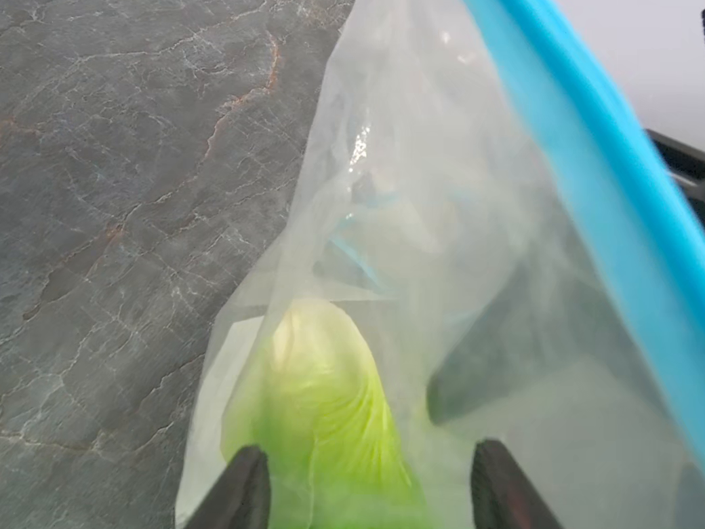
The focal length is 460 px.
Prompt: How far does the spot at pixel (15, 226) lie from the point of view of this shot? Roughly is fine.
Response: About 289 mm.

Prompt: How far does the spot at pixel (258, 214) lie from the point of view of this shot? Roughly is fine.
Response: About 377 mm.

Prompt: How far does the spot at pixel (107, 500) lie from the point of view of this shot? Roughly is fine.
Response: About 264 mm.

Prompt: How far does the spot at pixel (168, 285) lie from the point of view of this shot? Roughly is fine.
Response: About 321 mm.

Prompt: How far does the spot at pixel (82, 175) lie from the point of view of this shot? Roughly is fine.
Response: About 321 mm.

